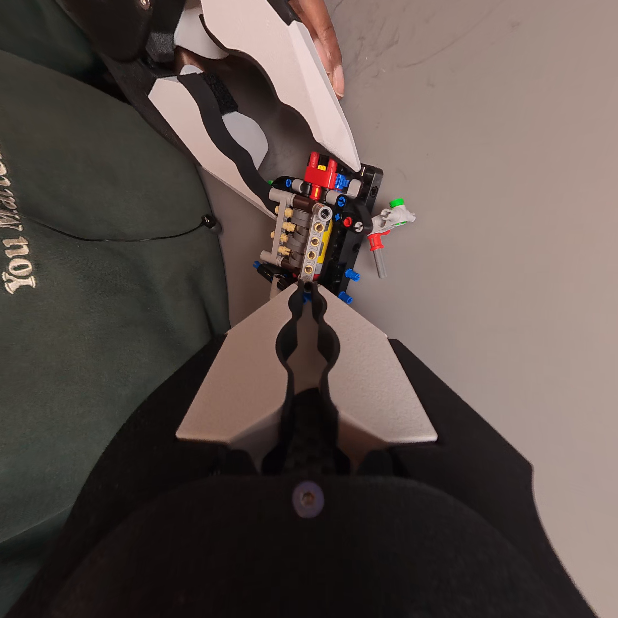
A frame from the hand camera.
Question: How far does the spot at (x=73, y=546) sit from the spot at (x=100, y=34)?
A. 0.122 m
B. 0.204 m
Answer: B

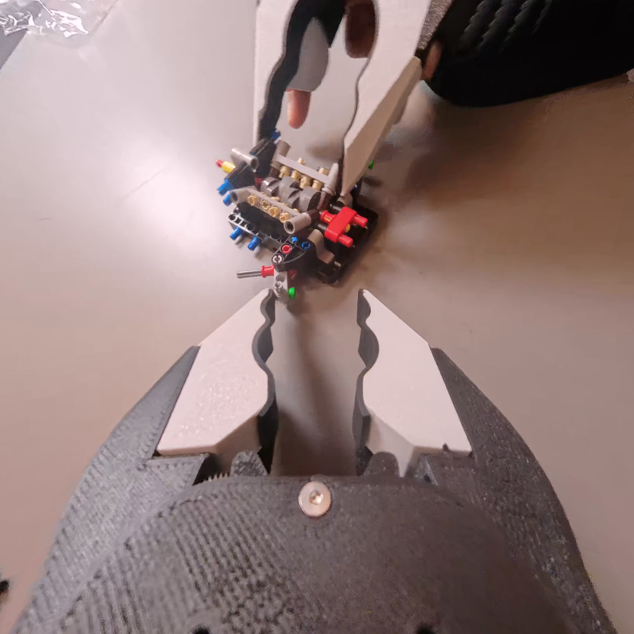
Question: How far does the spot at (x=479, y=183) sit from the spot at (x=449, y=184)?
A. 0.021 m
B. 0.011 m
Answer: A

